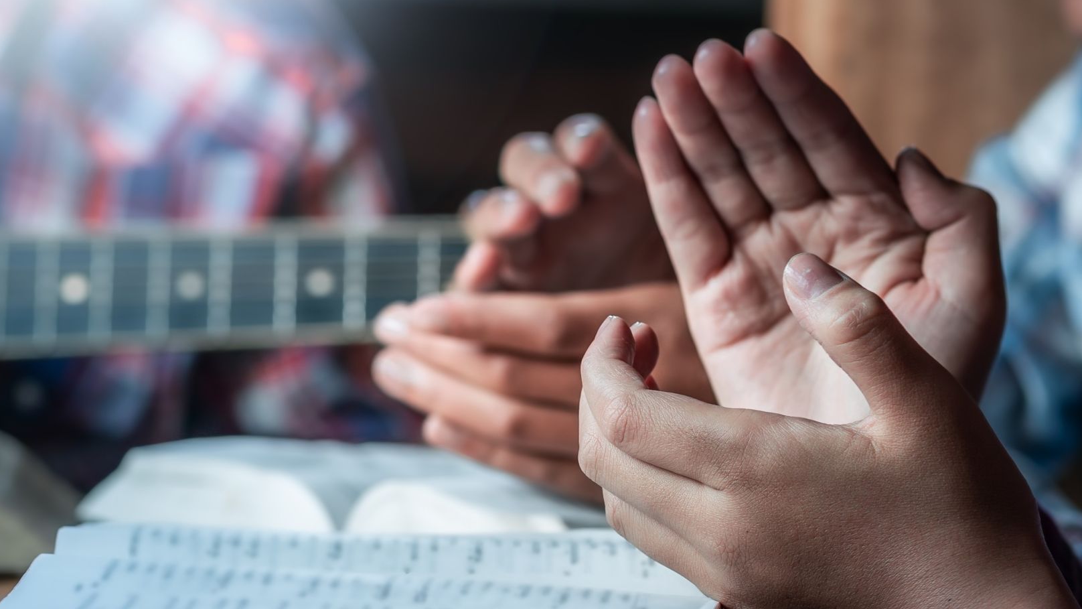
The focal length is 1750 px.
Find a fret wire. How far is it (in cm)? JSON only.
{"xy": [46, 292], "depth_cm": 90.6}
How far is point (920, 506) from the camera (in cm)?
38.8
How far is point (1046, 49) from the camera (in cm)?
101.0
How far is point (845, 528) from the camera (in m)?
0.39
